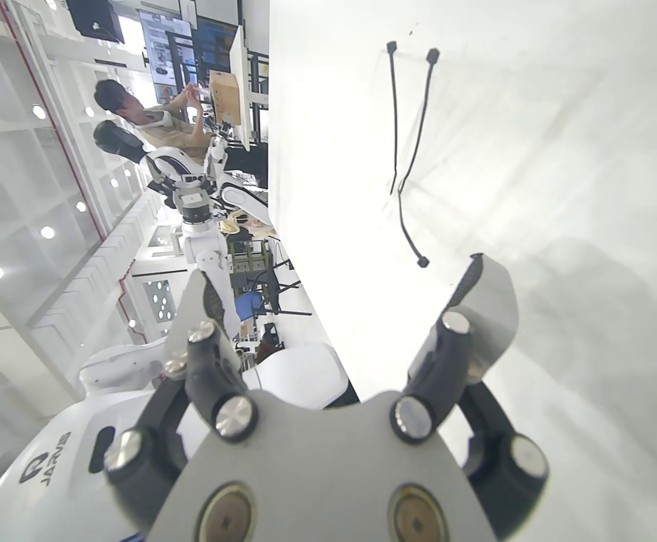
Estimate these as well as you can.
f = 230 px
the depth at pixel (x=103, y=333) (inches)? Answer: Its depth is about 148.7 inches.
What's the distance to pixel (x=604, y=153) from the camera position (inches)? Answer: Approximately 3.4 inches.
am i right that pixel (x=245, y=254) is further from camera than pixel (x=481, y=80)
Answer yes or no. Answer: yes
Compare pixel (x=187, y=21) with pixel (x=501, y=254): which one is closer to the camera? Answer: Closer: pixel (x=501, y=254)
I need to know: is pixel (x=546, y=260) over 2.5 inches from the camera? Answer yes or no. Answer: yes
